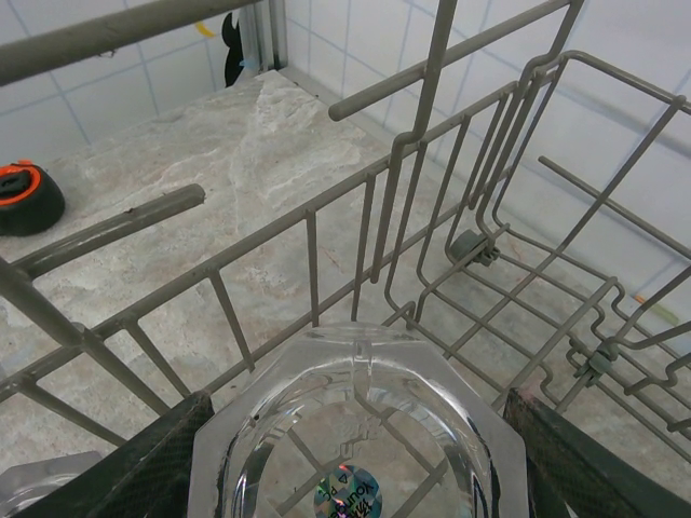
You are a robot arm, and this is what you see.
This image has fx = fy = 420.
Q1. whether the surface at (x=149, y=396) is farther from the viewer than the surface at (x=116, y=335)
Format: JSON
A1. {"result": false}

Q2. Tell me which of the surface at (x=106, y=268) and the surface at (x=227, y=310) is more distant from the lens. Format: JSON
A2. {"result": "surface at (x=106, y=268)"}

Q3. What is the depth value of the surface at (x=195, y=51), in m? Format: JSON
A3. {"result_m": 0.482}

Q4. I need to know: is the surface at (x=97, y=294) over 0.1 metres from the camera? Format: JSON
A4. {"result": true}

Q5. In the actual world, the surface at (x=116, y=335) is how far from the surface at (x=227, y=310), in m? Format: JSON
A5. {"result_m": 0.180}

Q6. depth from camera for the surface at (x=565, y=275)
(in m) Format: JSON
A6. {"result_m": 0.339}

